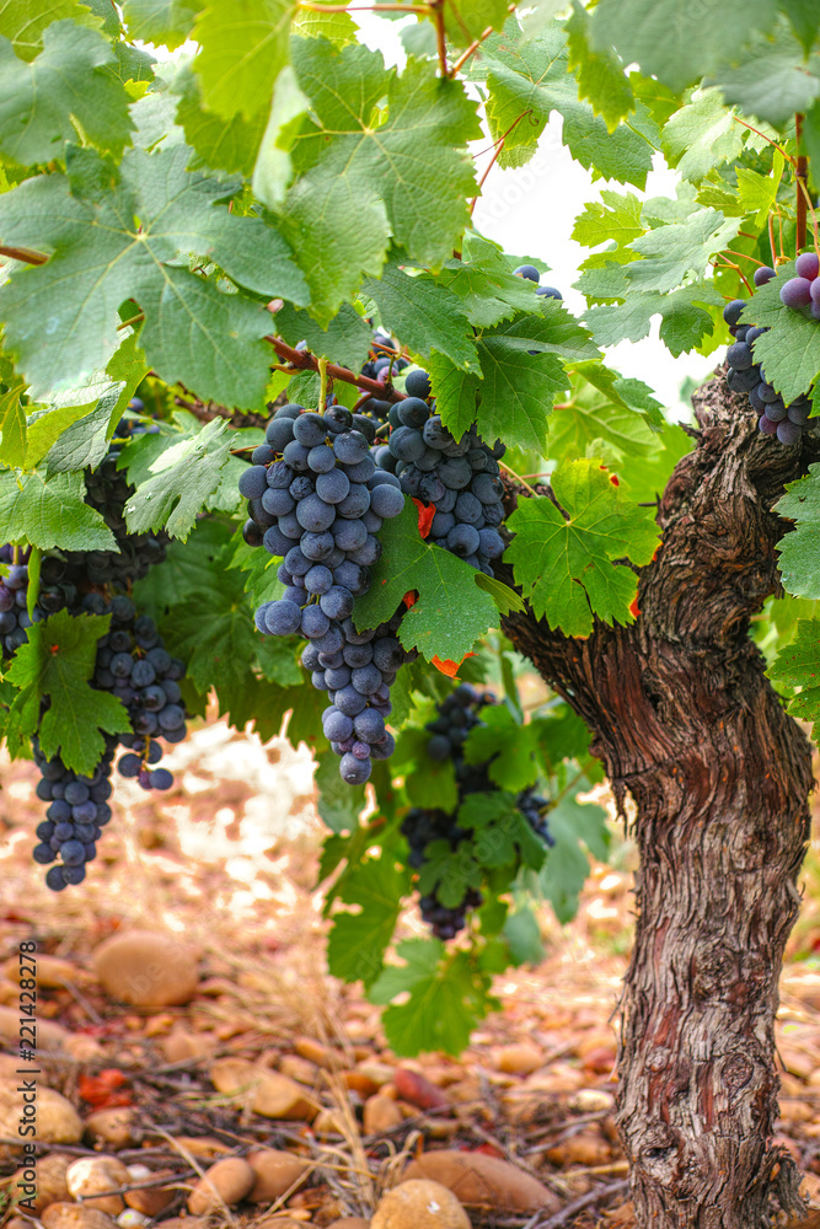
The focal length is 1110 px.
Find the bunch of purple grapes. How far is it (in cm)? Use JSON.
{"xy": [328, 568], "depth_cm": 48.2}
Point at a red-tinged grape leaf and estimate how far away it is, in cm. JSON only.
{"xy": [580, 548], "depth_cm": 56.3}
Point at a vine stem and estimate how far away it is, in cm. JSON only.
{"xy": [332, 370], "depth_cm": 49.8}
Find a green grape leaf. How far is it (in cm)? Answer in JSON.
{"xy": [375, 166], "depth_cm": 43.3}
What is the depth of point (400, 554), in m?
0.51
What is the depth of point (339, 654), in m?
0.50
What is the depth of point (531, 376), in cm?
51.2
